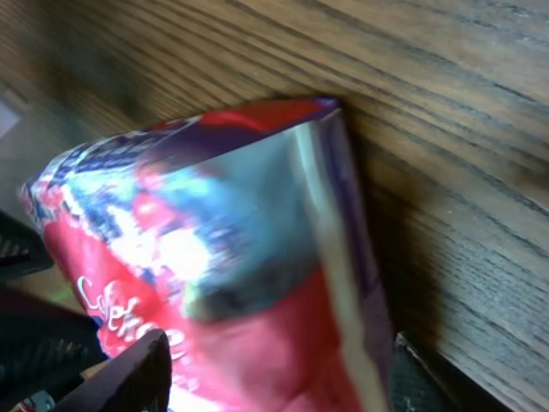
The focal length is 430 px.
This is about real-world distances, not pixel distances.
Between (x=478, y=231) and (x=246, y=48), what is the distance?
3.68 inches

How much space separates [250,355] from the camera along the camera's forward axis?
11.5 centimetres

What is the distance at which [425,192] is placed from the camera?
0.12 m

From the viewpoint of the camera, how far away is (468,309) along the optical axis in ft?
0.43

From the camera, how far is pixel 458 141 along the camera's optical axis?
0.374 ft

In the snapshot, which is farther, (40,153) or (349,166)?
(40,153)

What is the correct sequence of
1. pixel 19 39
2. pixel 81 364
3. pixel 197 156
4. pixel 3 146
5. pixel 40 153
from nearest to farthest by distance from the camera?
1. pixel 197 156
2. pixel 81 364
3. pixel 19 39
4. pixel 40 153
5. pixel 3 146

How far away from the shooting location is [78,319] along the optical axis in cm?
17.2

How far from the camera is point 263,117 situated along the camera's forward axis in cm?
12.2

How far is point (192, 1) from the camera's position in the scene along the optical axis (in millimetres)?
151

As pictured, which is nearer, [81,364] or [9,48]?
[81,364]

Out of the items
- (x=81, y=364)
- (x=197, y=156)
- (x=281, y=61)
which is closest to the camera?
(x=197, y=156)

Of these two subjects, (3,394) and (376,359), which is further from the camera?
(3,394)

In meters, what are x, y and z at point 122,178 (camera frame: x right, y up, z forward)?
(-0.042, 0.008, 0.118)

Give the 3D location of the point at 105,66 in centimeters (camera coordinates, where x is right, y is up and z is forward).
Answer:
(-7.8, 6.4, 19.7)

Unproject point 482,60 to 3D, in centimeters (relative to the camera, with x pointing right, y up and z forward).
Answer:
(5.1, 3.6, 10.3)

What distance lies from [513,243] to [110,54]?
6.94 inches

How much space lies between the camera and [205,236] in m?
0.11

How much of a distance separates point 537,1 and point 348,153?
0.06 metres

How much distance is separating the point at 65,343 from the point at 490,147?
17.0cm

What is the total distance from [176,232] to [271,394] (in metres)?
0.05

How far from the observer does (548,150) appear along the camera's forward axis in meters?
0.10
